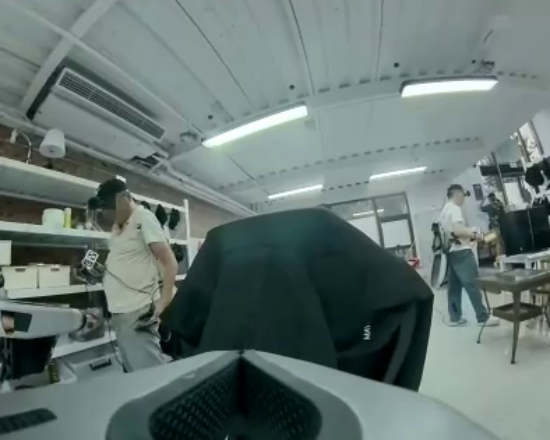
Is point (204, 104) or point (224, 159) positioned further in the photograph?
point (224, 159)

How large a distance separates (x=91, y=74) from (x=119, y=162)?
1.16 m

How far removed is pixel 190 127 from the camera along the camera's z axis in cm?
244.7

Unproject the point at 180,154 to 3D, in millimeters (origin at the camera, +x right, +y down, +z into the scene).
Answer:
(-1332, -978, 2841)

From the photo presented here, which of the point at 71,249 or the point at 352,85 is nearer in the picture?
the point at 71,249

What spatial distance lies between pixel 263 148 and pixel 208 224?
1.98 meters

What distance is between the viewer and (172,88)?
1.90m

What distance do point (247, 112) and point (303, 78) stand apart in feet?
2.59

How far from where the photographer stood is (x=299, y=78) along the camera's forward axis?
2.14 metres

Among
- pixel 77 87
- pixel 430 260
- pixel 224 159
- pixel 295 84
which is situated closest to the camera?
pixel 77 87

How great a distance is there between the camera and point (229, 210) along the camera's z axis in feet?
17.45

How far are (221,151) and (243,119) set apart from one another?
2.888ft

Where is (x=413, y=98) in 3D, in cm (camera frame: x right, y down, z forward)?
(190.8, -167.2, 252.3)

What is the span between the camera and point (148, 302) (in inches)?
42.45

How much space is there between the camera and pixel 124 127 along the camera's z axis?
188.3 centimetres

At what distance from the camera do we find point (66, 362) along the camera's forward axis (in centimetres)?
85.4

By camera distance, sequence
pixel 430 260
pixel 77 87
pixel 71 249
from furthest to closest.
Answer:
pixel 430 260
pixel 71 249
pixel 77 87

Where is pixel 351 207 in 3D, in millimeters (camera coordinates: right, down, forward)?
(2114, -368, 5847)

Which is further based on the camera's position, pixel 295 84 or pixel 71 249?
pixel 295 84

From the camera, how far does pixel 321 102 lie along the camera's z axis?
7.737 feet

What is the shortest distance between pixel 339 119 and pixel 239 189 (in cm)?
262.4

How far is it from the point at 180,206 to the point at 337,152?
306.5 cm

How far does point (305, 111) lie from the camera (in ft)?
6.89
